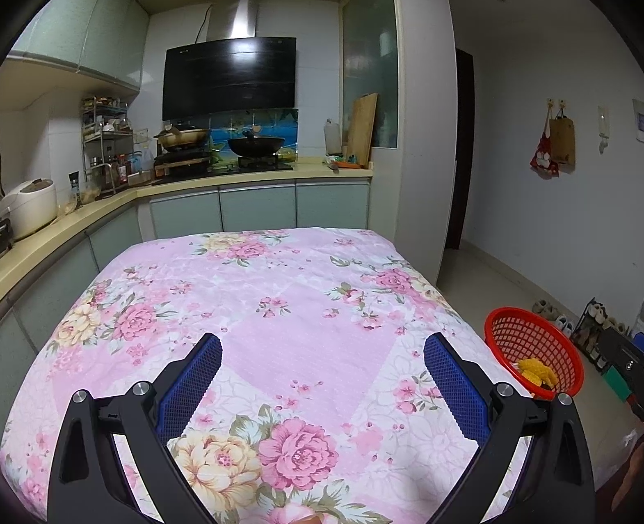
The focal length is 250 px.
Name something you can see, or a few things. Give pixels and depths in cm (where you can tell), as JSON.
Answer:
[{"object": "pink floral cloth", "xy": [280, 306], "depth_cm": 34.2}, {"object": "rice cooker", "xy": [28, 207]}]

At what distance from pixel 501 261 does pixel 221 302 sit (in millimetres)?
2316

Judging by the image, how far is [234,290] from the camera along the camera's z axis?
0.372 meters

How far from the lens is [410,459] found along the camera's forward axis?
146 millimetres

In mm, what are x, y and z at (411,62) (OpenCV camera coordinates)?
(367, -823, 753)

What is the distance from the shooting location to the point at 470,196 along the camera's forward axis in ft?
6.955

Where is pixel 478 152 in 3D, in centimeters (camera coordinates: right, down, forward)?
(146.8, -102.7, 187.9)

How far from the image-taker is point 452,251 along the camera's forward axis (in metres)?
2.247

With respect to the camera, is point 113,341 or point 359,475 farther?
point 113,341

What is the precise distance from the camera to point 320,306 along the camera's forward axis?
13.48 inches

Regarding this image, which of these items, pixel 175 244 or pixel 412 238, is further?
pixel 412 238

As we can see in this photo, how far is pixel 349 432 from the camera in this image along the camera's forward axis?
17.6 centimetres

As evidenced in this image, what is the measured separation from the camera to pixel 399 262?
18.40 inches

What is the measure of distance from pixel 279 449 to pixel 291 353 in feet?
0.378

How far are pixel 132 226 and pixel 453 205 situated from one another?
8.126 ft

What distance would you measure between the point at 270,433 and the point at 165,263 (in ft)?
1.316

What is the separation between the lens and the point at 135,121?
114.2 cm

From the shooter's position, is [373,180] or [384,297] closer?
[384,297]
